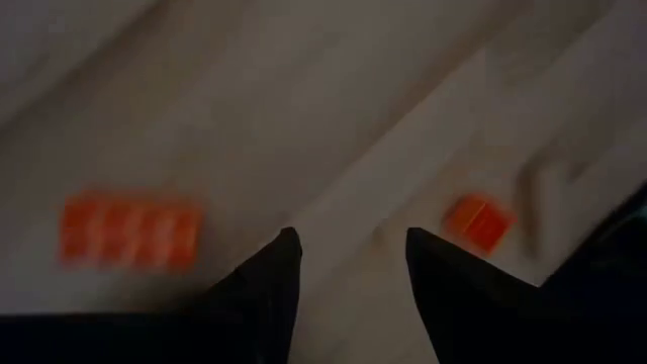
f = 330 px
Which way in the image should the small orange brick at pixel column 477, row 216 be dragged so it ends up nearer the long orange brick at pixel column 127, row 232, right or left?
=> left
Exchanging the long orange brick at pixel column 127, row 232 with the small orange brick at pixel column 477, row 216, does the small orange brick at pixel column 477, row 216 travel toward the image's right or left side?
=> left
